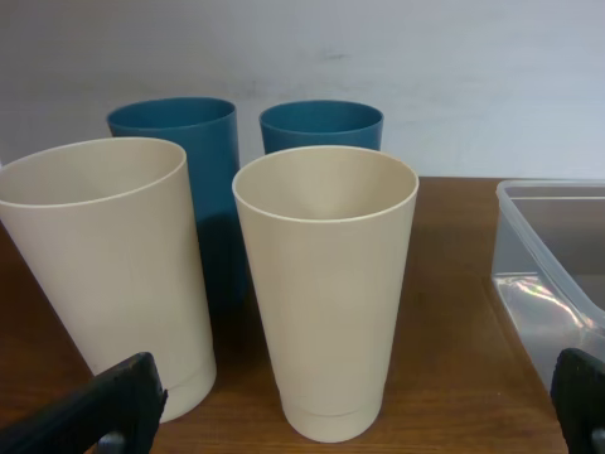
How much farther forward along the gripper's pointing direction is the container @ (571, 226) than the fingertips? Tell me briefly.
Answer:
Still 27.9cm.
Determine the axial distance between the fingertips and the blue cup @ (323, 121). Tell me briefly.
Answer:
26.6cm forward.
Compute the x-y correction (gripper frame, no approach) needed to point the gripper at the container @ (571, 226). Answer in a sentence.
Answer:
The gripper should go 20.0cm right and 9.7cm down.
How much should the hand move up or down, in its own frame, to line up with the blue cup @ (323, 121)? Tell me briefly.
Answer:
Should be 0.3cm up.
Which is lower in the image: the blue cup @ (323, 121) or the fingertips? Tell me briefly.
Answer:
In the image, the fingertips appear lower than the blue cup @ (323, 121).
